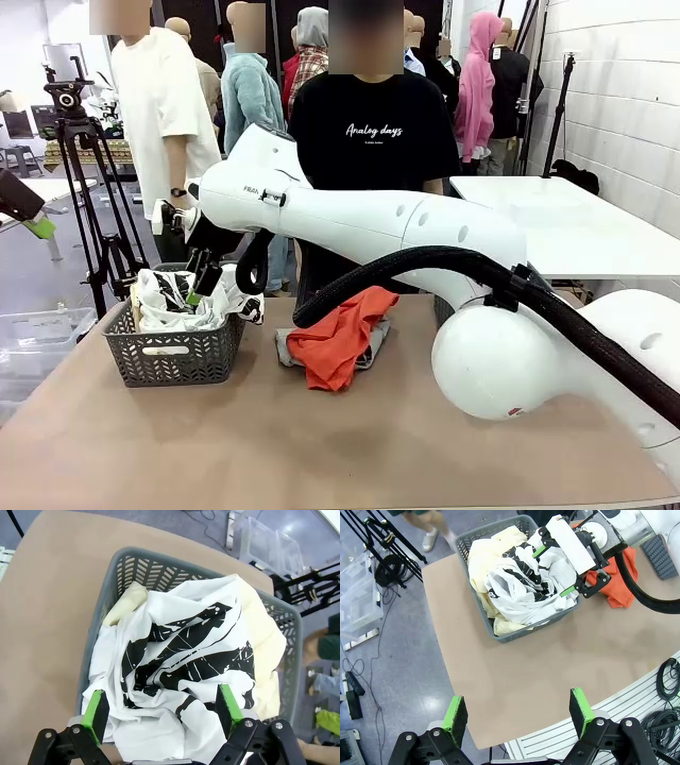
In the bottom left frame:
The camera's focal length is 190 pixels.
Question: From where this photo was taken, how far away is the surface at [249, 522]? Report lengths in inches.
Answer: 56.7 in

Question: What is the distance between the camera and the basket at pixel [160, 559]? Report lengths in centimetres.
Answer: 22.3 cm

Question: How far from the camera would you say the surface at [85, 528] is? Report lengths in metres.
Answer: 0.322 m

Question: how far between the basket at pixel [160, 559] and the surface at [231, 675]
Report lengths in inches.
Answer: 6.2 in

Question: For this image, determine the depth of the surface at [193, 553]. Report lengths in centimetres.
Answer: 37.5 cm

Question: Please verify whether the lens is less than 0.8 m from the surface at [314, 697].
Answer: nope

